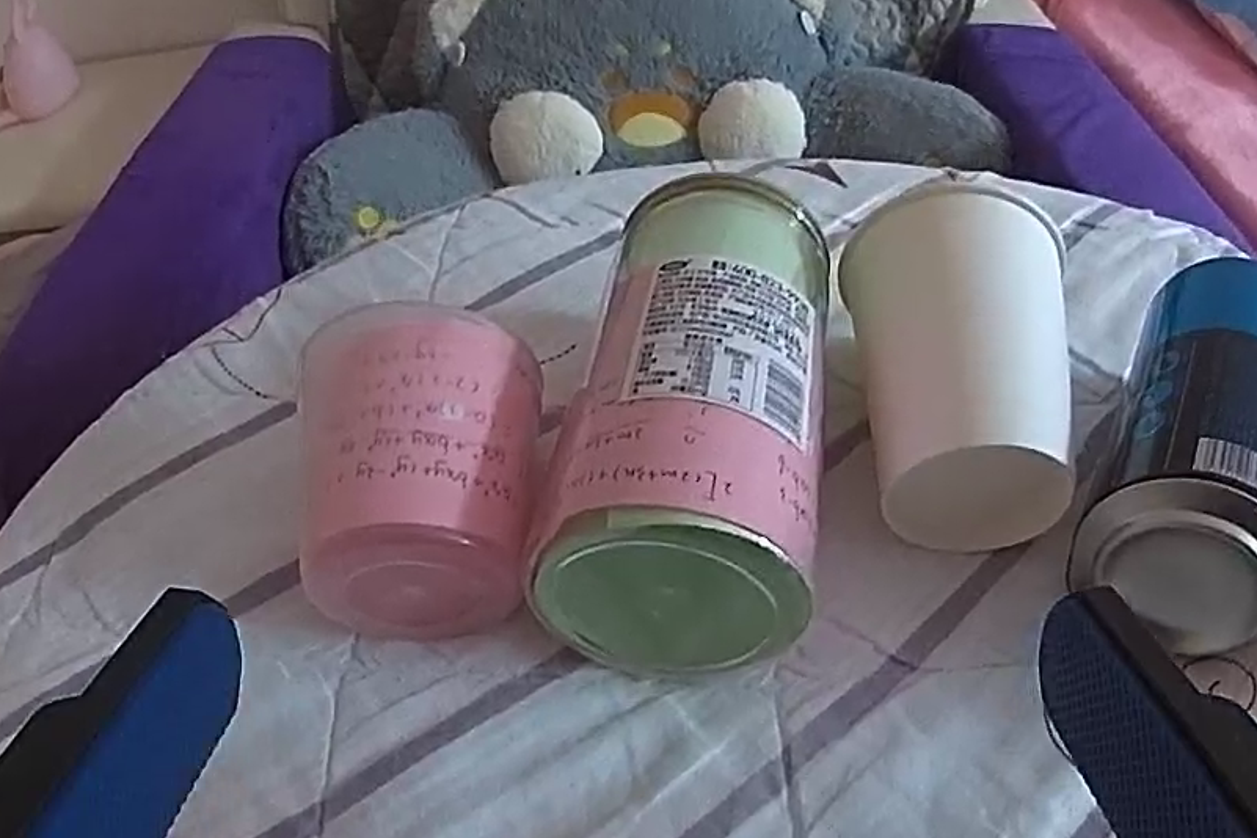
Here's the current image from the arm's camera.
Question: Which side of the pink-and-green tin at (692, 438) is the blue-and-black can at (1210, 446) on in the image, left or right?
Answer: right

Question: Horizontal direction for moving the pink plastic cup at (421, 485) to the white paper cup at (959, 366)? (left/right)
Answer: right

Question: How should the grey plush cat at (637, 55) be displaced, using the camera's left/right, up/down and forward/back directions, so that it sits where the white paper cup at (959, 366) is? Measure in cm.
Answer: right by 7.9, then down by 23.8, then back by 57.6

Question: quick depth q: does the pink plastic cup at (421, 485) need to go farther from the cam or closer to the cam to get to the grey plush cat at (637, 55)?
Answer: farther

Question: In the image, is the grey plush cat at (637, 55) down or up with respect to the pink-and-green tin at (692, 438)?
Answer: up

